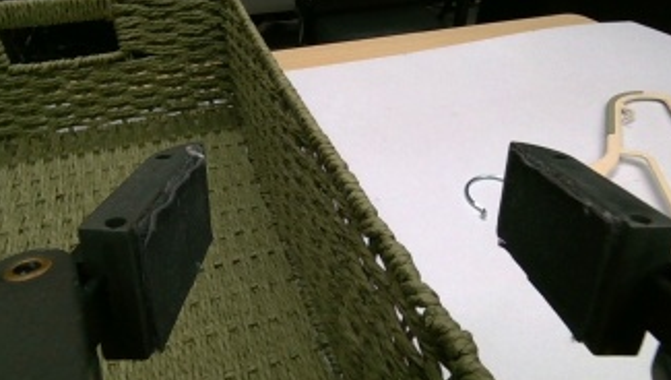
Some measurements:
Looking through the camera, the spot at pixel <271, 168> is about 28.7 centimeters away.
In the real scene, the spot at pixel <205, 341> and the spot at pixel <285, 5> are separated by 169.1 centimeters, point to point.
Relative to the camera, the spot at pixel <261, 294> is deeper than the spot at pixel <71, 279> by 19.8 centimeters.
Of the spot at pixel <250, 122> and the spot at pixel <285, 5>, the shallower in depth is the spot at pixel <250, 122>.
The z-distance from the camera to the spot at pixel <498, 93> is 47.9 centimeters.
